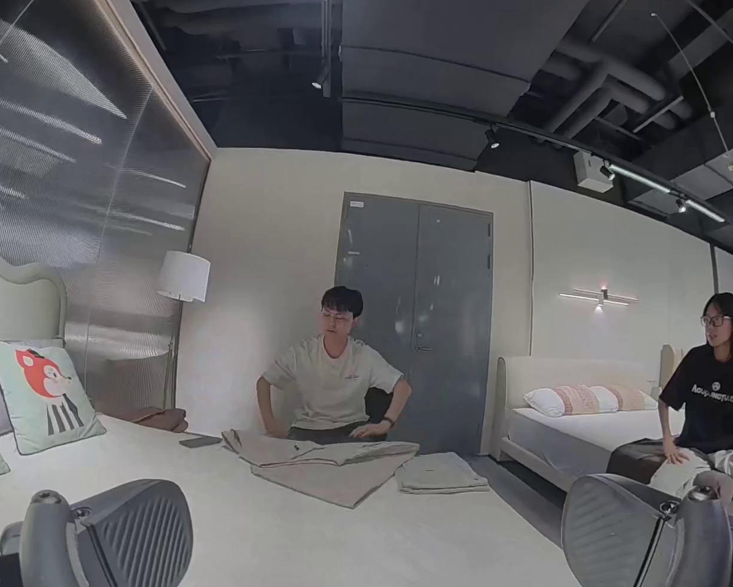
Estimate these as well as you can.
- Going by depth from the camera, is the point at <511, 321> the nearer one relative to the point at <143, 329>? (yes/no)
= No
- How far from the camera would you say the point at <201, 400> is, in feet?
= 8.6
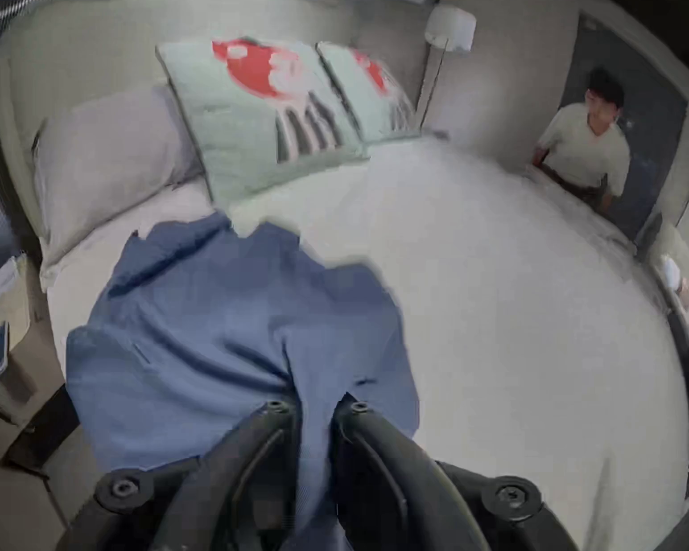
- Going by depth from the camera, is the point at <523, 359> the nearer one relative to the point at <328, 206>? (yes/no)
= Yes
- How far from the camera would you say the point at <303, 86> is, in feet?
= 1.4
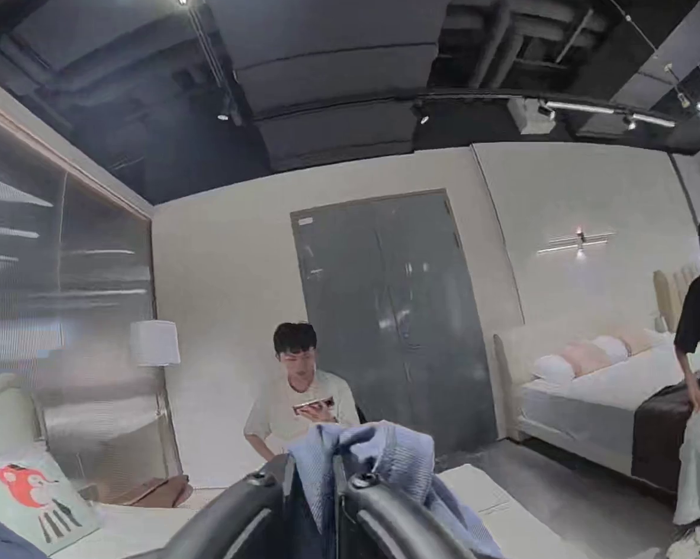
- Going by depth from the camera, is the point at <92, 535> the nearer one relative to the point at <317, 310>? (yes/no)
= Yes
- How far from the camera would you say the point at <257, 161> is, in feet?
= 10.1
